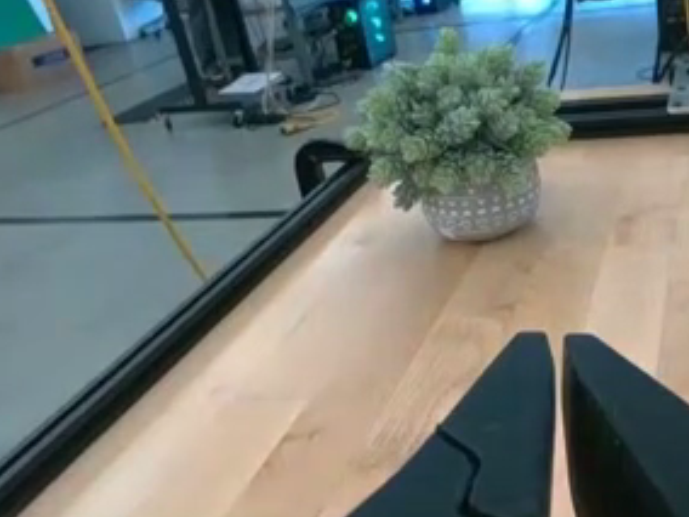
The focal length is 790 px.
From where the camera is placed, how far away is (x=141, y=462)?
1.469 ft

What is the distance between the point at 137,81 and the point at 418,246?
17.229 feet

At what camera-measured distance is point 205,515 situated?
0.395 meters

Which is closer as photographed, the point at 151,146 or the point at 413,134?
the point at 413,134

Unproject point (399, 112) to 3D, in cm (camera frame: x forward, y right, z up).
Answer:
(54.3, 3.9, 10.1)

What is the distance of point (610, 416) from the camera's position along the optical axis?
0.078 meters

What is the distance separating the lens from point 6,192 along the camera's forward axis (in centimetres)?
423.5

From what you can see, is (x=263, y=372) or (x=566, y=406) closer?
(x=566, y=406)

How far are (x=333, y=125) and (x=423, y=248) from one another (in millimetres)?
3583

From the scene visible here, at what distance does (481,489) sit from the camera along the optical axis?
64 millimetres

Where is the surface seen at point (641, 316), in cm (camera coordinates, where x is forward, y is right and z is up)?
(44.6, 17.7, -3.5)

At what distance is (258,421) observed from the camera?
45.4cm

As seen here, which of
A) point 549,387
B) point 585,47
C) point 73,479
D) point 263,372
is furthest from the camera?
point 585,47

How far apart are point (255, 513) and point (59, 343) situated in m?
2.319

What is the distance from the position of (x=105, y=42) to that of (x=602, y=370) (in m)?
6.533

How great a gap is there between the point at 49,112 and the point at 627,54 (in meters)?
4.037

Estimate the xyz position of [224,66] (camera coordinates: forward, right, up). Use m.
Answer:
(4.931, -0.700, 1.164)

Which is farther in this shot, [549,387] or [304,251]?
[304,251]

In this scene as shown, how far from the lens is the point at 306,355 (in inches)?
19.81

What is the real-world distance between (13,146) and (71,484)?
5067 millimetres

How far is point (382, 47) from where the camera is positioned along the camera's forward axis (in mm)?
5047

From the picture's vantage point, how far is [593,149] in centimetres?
70.6

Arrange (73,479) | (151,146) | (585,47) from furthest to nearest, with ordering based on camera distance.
(151,146)
(585,47)
(73,479)
